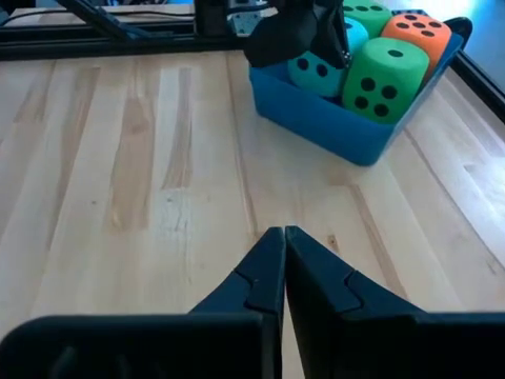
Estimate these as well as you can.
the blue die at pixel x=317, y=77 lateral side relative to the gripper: Right
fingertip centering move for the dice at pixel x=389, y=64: 0.134m to the right, then 0.051m up
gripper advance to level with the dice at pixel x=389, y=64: 0.304m
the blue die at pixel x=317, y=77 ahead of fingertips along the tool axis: 0.366m
